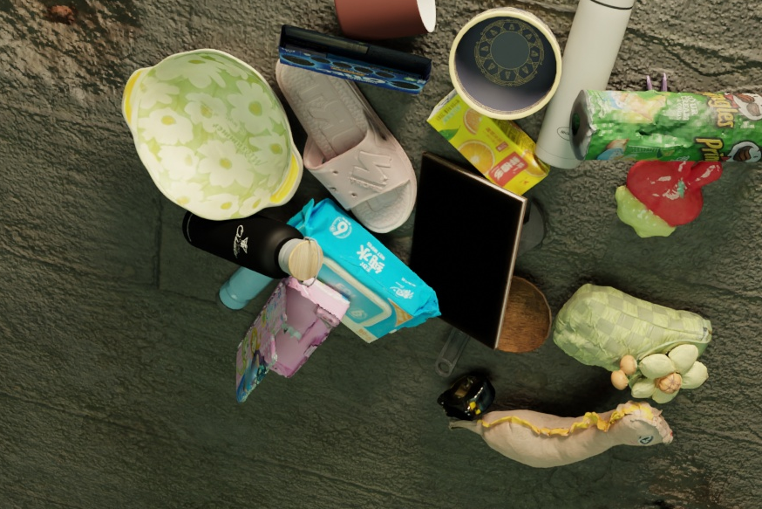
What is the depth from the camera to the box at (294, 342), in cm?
98.1
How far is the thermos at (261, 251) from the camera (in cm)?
90.0
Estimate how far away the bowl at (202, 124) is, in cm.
89.2
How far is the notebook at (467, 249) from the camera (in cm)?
93.7
